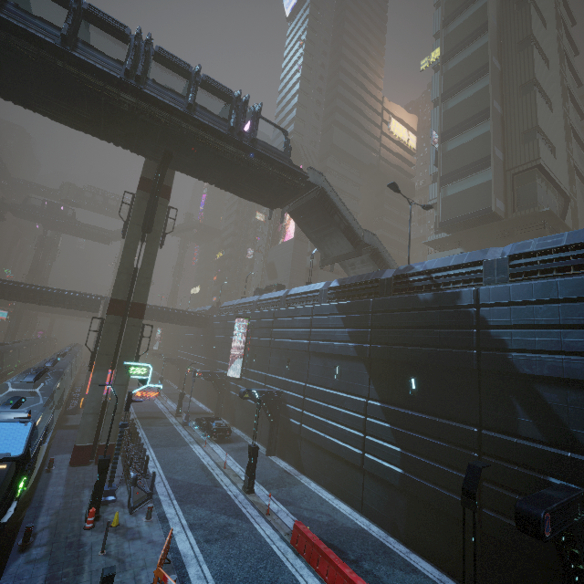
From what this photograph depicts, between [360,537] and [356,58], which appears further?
[356,58]

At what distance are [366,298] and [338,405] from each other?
708cm

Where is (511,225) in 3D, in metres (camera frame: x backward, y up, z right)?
(-31.22, 7.07, 23.46)

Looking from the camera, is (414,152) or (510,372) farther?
(414,152)

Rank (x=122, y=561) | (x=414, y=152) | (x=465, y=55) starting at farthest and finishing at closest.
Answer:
(x=414, y=152), (x=465, y=55), (x=122, y=561)

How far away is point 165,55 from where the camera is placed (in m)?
16.7

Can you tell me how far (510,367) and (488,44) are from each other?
40.8m

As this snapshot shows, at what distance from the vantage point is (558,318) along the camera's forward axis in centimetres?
1058

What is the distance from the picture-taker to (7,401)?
12.7 meters

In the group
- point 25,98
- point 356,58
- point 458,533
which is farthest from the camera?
point 356,58

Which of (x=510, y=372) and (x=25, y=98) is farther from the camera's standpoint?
(x=25, y=98)

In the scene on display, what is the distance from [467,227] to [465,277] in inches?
915

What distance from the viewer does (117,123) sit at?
17.4 metres

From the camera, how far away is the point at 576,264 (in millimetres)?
10828

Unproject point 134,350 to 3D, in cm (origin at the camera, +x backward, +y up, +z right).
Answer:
(-1967, -397, -1060)

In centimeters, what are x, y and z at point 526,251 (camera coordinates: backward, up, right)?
(-1229, 171, 989)

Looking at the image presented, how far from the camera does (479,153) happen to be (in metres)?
32.1

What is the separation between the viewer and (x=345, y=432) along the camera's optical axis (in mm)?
17656

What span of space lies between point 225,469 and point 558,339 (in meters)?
19.4

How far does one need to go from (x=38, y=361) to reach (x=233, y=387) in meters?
49.7

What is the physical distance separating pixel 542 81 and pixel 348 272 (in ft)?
102

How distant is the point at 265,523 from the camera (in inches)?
553

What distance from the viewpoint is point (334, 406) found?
19078 mm
